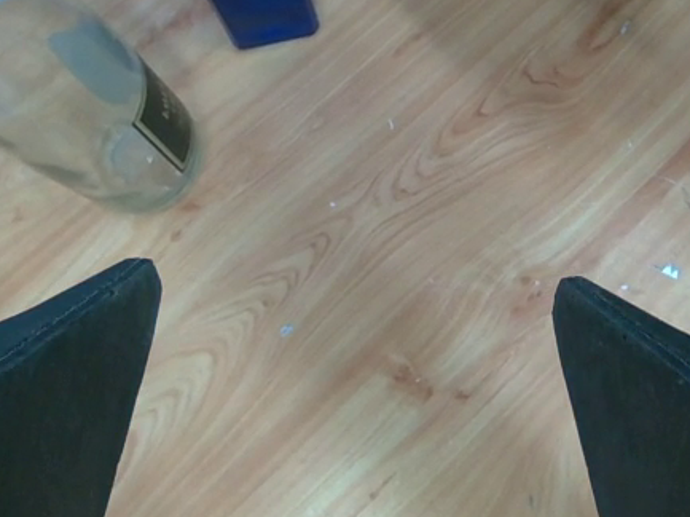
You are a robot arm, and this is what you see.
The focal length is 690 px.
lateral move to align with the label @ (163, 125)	108 mm left
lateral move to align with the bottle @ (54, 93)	134 mm left
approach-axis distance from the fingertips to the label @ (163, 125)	187 mm
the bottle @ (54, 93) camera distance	299 mm
